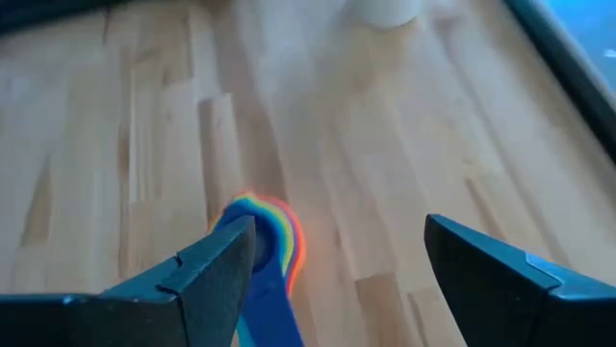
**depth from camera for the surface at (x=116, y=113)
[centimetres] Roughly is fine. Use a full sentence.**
Seen from the camera, the surface at (x=116, y=113) lies at a depth of 40 centimetres.

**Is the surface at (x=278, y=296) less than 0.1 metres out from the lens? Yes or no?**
no

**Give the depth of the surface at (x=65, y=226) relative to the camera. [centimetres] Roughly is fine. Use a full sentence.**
Along the camera's viewing axis, the surface at (x=65, y=226) is 35 centimetres out.

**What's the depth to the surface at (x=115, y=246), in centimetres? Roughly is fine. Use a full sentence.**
The depth of the surface at (x=115, y=246) is 33 centimetres.

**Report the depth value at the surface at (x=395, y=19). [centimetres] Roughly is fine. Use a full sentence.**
The surface at (x=395, y=19) lies at roughly 39 centimetres from the camera.

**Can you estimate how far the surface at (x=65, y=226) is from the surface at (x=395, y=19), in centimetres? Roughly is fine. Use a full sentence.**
Going straight from the surface at (x=395, y=19) to the surface at (x=65, y=226) covers 46 centimetres.

